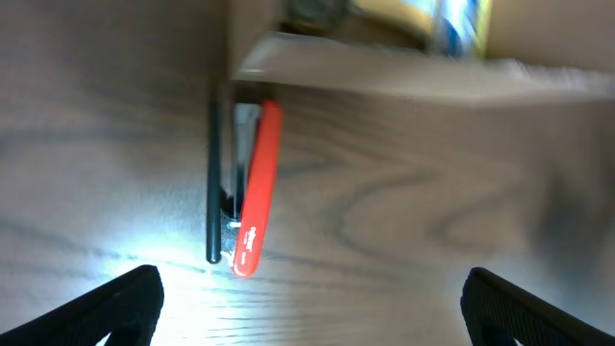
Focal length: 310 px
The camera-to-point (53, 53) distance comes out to 15 centimetres.
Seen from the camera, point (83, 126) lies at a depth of 16 centimetres.
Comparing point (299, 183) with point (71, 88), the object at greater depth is point (299, 183).
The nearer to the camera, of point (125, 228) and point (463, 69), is point (463, 69).
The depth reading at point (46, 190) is 16 centimetres.
